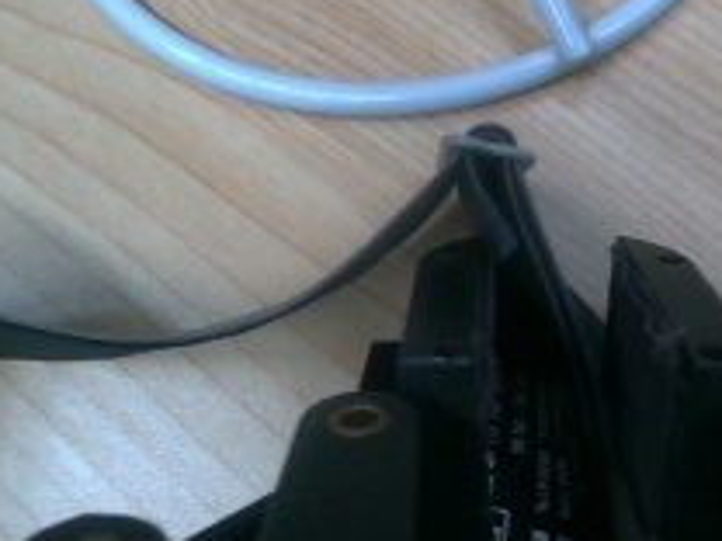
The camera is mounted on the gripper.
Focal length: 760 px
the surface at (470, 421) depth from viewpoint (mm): 73
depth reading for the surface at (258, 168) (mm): 130
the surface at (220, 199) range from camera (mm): 129
